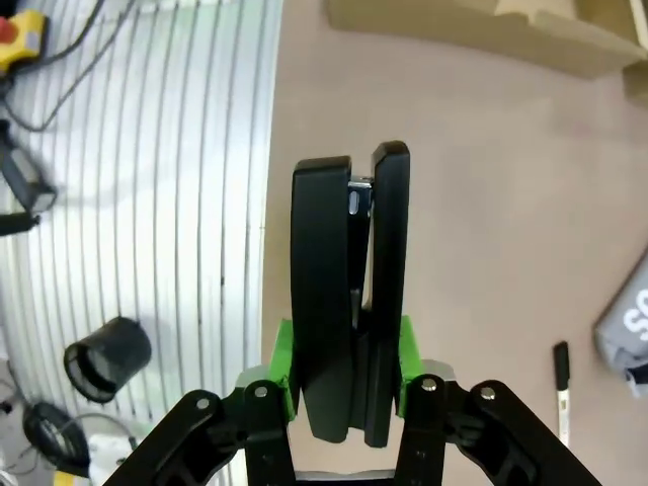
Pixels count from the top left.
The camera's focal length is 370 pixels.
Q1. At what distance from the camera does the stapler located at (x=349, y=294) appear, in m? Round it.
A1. 0.11 metres.

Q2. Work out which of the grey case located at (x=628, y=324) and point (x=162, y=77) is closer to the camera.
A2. The grey case located at (x=628, y=324).

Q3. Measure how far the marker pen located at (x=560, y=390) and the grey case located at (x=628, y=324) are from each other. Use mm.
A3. 92 millimetres.

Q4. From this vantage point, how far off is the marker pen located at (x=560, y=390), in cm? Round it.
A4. 29 centimetres.

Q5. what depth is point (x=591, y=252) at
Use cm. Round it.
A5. 27 centimetres.

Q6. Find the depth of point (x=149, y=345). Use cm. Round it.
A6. 45 centimetres.

